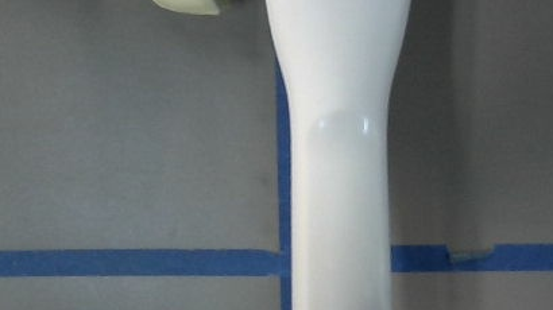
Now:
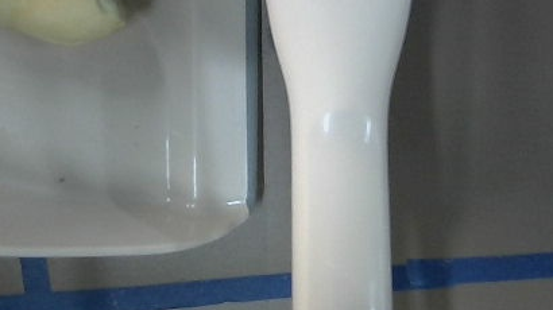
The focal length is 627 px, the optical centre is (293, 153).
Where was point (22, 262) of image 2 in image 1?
out of view
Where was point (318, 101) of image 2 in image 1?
moved
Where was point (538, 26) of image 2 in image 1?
out of view
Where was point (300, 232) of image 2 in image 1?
moved
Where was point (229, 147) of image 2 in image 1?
out of view
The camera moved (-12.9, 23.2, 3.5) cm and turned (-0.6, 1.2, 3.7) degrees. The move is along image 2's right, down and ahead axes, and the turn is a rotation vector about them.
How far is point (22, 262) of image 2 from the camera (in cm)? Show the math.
Match in image 1: out of view, so can't triangulate
Estimated depth ≈ 23.2 cm
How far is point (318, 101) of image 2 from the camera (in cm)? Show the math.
Match in image 1: it moved, so can't triangulate
Estimated depth ≈ 15.5 cm
